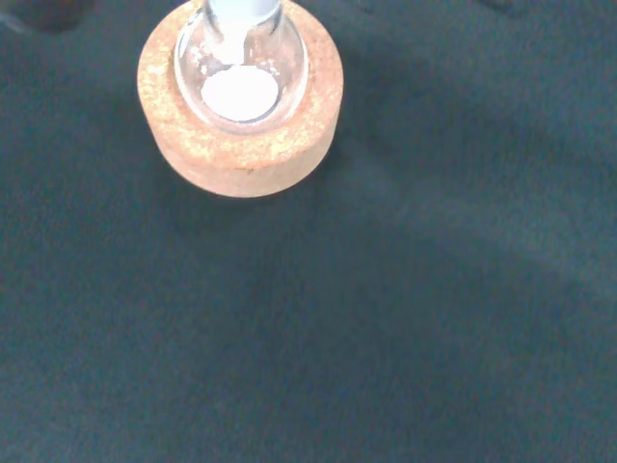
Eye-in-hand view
<question>How much distance separates the camera from pixel 99,285?
A: 8.8 inches B: 13.9 inches</question>
<answer>A</answer>
<question>At what distance from the camera does pixel 175,248 appear?
A: 9.1 inches B: 18.5 inches</question>
<answer>A</answer>
<question>quick q: pixel 424,235 under 15 inches from the cam?
A: Yes B: No</question>
<answer>A</answer>
<question>Estimate the distance between the camera and pixel 534,125.
A: 21.3 inches B: 10.2 inches</question>
<answer>B</answer>
<question>Looking at this photo, what's the depth of pixel 52,276?
A: 32.5 inches B: 8.8 inches C: 16.9 inches</question>
<answer>B</answer>
<question>Please give distance of pixel 182,146 from pixel 175,248.
A: 1.0 inches B: 1.6 inches C: 2.6 inches</question>
<answer>B</answer>
<question>depth from camera for pixel 565,407
A: 3.0 inches B: 15.2 inches C: 8.8 inches D: 5.1 inches</question>
<answer>C</answer>
